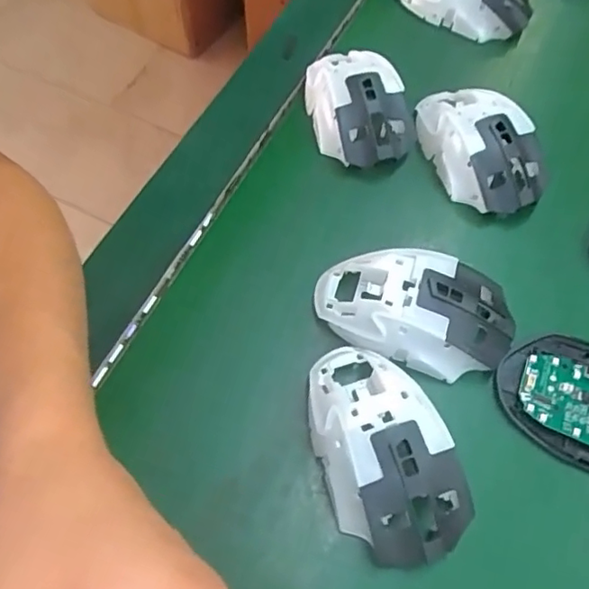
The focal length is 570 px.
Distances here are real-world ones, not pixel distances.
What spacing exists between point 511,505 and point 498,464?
0.02 m

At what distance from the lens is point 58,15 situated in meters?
1.73

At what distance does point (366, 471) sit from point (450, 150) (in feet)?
0.76

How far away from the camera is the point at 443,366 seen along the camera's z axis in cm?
32.6

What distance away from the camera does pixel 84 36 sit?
1728mm

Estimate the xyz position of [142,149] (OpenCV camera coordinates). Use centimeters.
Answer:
(-40.7, -38.7, 152.7)

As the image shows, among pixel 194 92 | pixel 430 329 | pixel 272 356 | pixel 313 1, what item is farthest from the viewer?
pixel 194 92

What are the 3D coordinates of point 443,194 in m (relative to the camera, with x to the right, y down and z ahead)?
(0.106, -0.071, 0.403)

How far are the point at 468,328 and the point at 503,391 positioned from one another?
0.04 metres

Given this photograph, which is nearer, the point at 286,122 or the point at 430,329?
the point at 430,329

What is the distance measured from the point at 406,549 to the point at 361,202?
8.80 inches

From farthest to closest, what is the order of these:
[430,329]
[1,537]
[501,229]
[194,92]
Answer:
[194,92]
[501,229]
[430,329]
[1,537]

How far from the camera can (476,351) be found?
12.78 inches

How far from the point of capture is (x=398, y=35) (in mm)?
504

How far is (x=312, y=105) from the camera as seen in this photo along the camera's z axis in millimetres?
425

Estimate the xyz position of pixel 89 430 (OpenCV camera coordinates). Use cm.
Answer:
(-7.8, 5.2, 21.8)

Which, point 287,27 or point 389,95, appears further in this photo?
point 287,27

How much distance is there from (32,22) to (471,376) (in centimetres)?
191.4

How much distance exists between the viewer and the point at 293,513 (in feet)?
0.97

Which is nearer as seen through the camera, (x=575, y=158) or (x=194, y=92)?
(x=575, y=158)

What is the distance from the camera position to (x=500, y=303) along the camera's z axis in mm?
342

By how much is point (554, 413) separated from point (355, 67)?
0.887ft

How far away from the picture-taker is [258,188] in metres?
0.42
